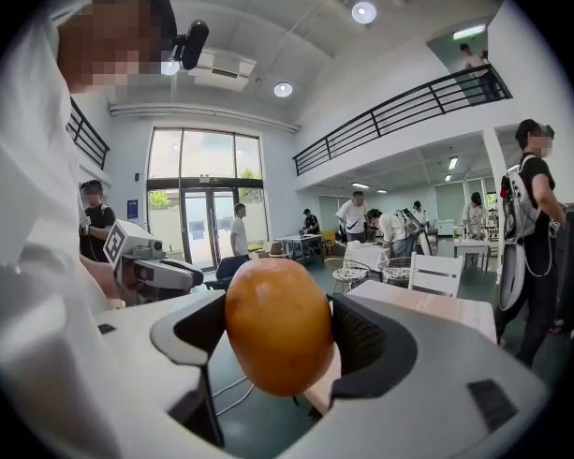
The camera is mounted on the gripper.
Pixel (252,203) to pixel (282,96), how far? Use metres.
approximately 3.49 m

Estimate how far from the lens pixel (349,148) is. Use metres.
approximately 3.21 m

Work out how far pixel (271,199) is from the camera's viewpoint. Use metres.
approximately 4.56 m

How much distance separates the camera from pixel (252,203)? Use metres.
approximately 4.48 m

camera to pixel (282,96) distance pls
Use metres.
approximately 3.20 m

I'd like to know the distance between pixel (271,199) and pixel (287,125). Use metres.
approximately 2.82 m

How far away does pixel (372,172) sit from the point where this was shot? Use metres.
approximately 3.68 m

Compute the depth of pixel (287,125) in camera coordinates. Use metres.
approximately 4.40 m

